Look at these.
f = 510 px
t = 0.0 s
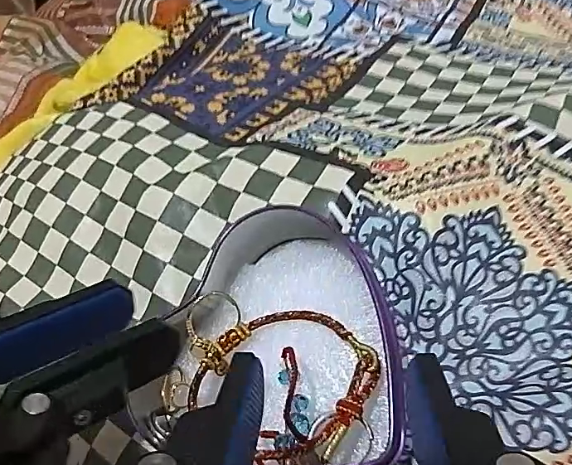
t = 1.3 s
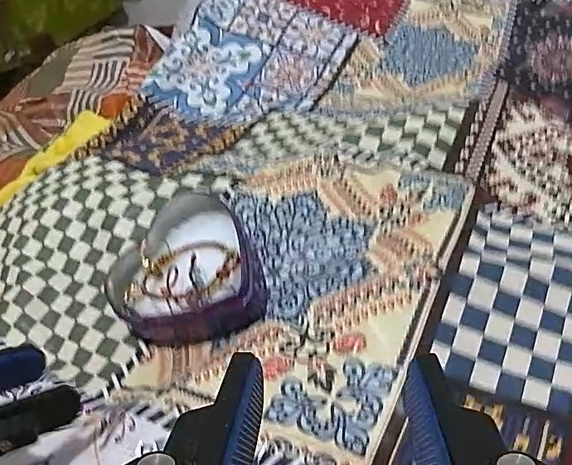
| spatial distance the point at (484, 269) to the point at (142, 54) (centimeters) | 94.6 |
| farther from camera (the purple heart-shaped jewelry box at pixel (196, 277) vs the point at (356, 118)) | point at (356, 118) |
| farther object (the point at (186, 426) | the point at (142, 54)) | point at (142, 54) |
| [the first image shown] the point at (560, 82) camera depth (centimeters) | 25.6 |
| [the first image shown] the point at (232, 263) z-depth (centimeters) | 19.3 |
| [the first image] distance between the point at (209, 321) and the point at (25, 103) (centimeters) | 63.7 |
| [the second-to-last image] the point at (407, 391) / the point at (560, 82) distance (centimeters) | 22.9 |
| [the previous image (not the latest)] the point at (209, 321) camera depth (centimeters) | 18.8 |
